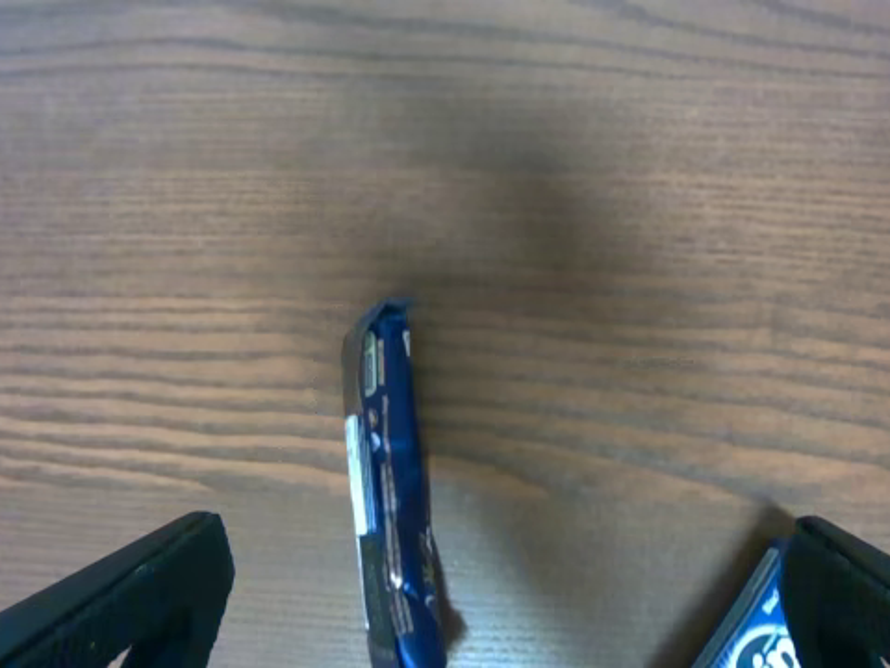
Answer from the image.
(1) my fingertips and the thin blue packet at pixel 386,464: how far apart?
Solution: 125 mm
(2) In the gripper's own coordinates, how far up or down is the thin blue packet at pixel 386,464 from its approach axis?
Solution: down 63 mm
